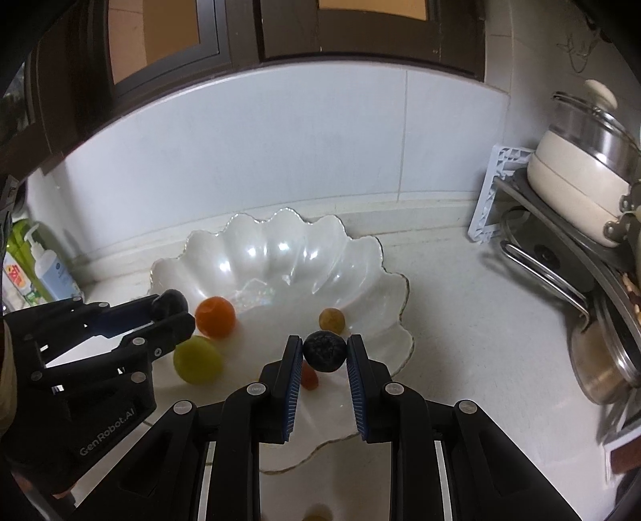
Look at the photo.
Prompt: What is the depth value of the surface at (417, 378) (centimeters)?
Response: I'd say 21.6 centimeters.

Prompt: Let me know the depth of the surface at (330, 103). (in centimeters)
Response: About 24.0 centimeters.

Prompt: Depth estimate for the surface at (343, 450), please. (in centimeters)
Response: Estimated at 17.4 centimeters.

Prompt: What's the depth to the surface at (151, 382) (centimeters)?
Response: 8.2 centimeters.

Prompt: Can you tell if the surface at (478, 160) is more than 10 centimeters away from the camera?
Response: Yes

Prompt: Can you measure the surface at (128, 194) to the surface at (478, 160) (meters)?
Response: Somewhere around 0.539 meters.

